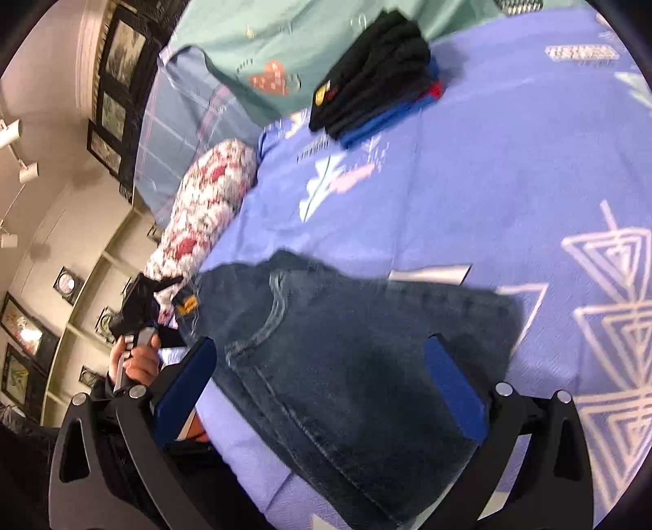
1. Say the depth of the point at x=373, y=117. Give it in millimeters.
About 356 millimeters
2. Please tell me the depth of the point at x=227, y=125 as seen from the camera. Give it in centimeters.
About 79.1 centimeters
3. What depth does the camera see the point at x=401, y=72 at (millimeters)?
About 272 millimeters
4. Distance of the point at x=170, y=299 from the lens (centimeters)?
About 61.1 centimeters
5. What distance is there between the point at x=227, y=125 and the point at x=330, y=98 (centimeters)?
About 63.2 centimeters
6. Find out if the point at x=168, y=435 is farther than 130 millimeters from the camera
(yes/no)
No
